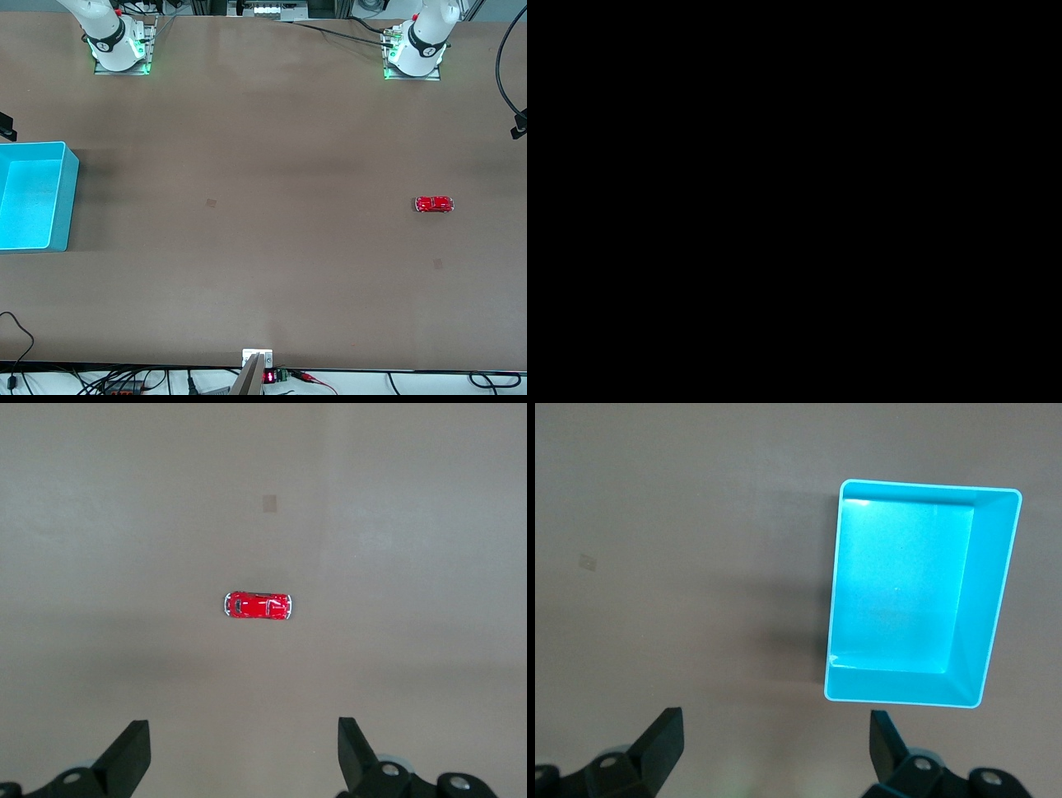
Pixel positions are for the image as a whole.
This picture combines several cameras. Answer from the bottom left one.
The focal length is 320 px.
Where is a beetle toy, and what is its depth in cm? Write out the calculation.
Pixel: (257, 605)
Edges: (223, 604), (291, 607)
Span in pixels = √((291 − 223)² + (607 − 604)²) = 68 px
Real span ≈ 12.1 cm
Distance from the camera = focal length × real span ÷ span in pixels = 320 × 12.1 ÷ 68 = 56.9 cm
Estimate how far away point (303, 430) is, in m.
0.543
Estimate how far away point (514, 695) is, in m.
0.623
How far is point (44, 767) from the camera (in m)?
0.597
